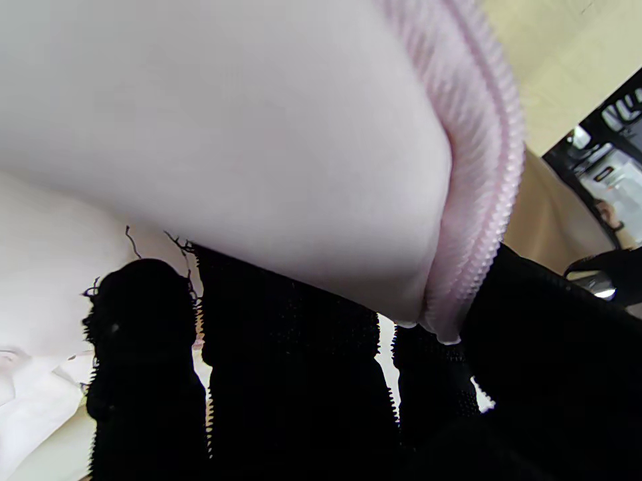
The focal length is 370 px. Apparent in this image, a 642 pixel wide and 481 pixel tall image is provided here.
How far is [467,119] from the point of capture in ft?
0.198

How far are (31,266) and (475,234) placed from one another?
22.4 centimetres

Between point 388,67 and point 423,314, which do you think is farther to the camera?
point 423,314

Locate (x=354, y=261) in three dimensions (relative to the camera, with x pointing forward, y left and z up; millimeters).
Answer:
(76, -7, -4)

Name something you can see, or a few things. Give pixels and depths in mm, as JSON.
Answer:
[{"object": "school bag", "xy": [222, 134], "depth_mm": 64}]

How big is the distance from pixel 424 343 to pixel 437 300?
3.1 cm

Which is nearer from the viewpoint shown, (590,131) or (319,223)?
(319,223)

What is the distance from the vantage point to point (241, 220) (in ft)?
0.235

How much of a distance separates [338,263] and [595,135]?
255.6cm

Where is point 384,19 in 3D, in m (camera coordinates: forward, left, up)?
(0.054, -0.010, 0.033)

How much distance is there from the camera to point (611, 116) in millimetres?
1943

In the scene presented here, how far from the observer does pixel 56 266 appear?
0.686 ft

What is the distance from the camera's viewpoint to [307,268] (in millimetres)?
77

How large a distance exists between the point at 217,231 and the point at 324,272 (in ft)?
0.076

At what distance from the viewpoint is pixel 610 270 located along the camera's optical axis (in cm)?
14.3

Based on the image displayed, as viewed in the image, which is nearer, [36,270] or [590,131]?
[36,270]

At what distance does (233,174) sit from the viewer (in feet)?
0.221

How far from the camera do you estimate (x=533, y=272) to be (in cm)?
6.7
